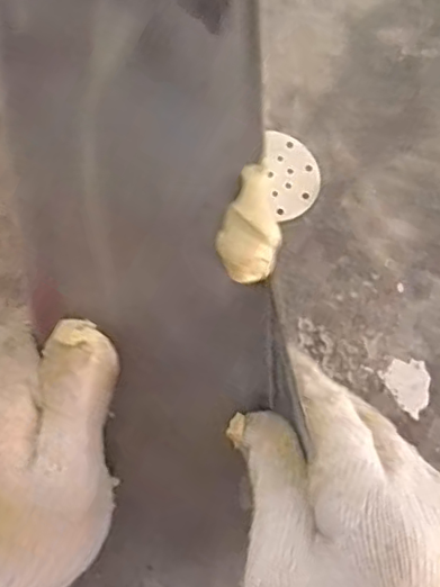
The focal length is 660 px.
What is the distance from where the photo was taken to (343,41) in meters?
0.992

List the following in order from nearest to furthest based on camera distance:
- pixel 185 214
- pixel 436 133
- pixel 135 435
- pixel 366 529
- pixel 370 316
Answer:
pixel 366 529 < pixel 185 214 < pixel 135 435 < pixel 370 316 < pixel 436 133

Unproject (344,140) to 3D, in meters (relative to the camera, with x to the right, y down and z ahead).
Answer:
(0.181, -0.226, 0.971)

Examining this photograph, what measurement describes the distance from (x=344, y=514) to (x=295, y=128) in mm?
786

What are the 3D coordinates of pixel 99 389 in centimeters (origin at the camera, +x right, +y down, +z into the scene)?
(-4.8, 3.8, 26.3)

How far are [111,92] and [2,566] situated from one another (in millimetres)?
192

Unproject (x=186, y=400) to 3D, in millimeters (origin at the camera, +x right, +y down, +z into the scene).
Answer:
(-15, 46, 290)

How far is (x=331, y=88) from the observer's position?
97.6 centimetres

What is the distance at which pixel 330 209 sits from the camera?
0.939 meters

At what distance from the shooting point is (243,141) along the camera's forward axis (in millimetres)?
241

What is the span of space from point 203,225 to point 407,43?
89.9 cm

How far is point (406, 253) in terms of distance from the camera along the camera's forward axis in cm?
94.6

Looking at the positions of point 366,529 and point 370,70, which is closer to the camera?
point 366,529

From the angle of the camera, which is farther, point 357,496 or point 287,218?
point 287,218

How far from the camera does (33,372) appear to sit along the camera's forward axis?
0.862 ft

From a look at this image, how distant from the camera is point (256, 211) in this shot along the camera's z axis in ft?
0.797

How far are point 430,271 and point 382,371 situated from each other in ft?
0.537

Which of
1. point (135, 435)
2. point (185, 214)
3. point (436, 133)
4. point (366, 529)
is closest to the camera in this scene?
point (366, 529)

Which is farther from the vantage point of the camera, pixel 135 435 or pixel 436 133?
pixel 436 133

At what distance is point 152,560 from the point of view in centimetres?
32.6

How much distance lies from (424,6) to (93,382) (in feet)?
3.277

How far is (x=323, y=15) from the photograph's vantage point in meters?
0.991

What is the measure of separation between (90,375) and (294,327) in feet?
2.158
